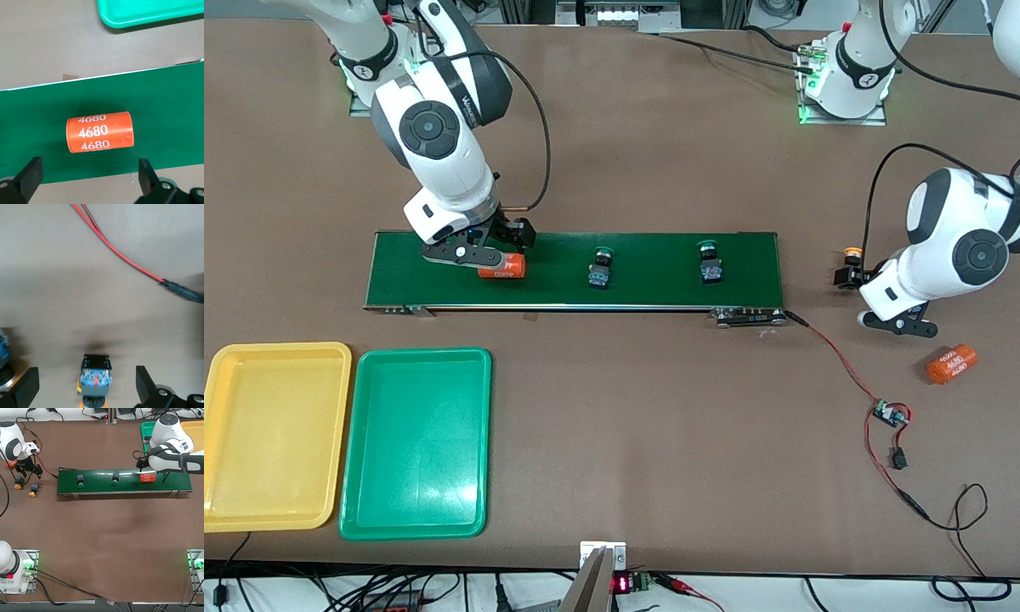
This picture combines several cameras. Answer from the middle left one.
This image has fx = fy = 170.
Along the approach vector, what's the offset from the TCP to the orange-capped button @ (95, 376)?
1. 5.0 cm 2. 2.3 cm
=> 2.
